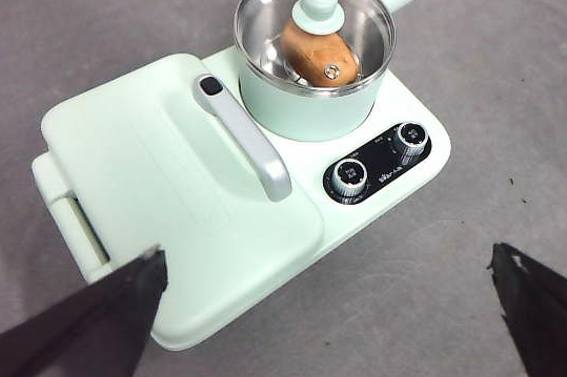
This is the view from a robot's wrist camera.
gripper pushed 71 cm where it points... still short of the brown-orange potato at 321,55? no
